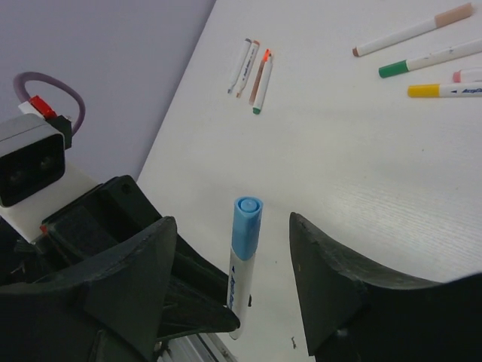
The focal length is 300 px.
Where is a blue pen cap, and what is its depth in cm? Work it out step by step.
Pixel: (248, 207)
Edge pixels: (232, 227), (259, 229)
Size in pixels = sqrt((259 - 232)^2 + (229 - 227)^2) = 27 px
Physical size: about 1.2 cm
Distance = focal length * physical size / size in pixels = 300 * 1.2 / 27 = 13.3 cm
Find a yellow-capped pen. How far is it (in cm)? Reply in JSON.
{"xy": [457, 90], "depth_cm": 27.6}
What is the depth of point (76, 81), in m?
0.633
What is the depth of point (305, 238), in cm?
10.9
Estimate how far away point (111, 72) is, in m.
0.669
